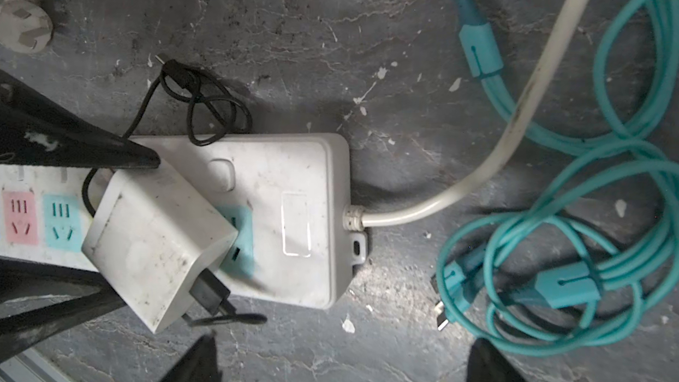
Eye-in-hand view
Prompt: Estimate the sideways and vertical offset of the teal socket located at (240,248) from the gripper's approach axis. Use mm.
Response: left by 51 mm, then down by 42 mm

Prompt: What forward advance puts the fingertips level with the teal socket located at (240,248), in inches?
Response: 3.3 in

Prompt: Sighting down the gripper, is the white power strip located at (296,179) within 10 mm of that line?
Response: no

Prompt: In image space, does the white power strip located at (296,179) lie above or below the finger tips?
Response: above

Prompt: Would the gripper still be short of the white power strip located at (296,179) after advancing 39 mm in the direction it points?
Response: yes

